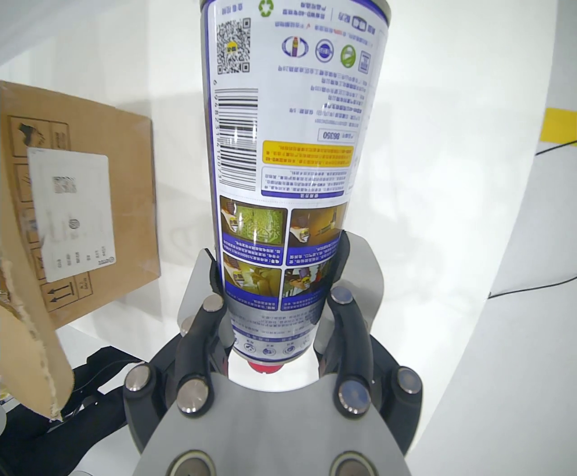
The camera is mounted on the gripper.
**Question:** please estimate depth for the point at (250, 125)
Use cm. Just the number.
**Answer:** 6.4

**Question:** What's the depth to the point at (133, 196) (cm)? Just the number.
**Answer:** 26.9

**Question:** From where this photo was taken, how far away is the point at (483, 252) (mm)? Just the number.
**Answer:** 208

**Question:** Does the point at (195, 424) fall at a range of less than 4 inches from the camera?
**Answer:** yes

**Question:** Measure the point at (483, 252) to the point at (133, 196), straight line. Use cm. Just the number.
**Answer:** 39.7

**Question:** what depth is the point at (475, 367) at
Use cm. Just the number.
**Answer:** 73.0

